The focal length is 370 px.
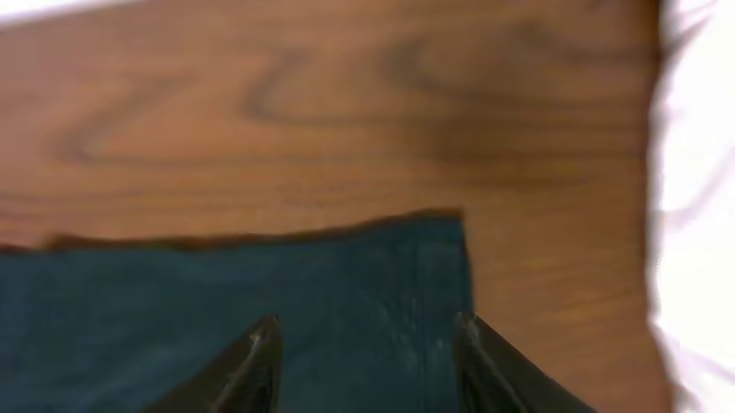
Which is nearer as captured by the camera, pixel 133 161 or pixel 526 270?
pixel 526 270

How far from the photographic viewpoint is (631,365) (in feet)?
0.607

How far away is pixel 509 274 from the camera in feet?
0.651

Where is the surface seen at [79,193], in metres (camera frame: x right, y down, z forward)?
(-0.190, -0.008, 0.246)

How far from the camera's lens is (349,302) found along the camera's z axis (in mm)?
210

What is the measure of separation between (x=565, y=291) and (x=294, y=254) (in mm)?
149

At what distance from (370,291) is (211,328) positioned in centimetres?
9.8

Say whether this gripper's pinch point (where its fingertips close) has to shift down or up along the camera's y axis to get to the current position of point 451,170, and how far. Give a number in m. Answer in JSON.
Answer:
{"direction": "up", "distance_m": 0.054}

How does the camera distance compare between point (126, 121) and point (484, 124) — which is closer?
point (484, 124)

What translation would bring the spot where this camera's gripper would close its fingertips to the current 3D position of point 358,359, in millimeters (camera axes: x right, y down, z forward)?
(-3, 51, 111)

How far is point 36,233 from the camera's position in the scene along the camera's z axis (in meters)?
0.248

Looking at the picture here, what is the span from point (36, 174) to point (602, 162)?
0.357 m

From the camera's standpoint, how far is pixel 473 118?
210 millimetres

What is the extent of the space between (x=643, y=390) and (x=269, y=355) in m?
0.197

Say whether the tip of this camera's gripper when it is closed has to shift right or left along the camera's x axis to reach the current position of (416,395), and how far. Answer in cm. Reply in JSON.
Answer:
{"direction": "right", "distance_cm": 2.8}

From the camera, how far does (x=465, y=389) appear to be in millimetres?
78

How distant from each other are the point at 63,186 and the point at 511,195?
0.941 feet

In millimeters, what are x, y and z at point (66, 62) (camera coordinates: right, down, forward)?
(-210, -100, 259)

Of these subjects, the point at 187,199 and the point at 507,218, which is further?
the point at 187,199

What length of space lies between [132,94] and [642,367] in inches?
13.34

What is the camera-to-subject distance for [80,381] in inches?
9.08

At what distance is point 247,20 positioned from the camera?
24.0 centimetres

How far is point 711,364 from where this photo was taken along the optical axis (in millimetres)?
173

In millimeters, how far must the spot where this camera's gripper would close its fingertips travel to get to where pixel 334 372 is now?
128

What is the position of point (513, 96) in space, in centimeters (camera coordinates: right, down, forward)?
(8.4, -6.0, 20.8)
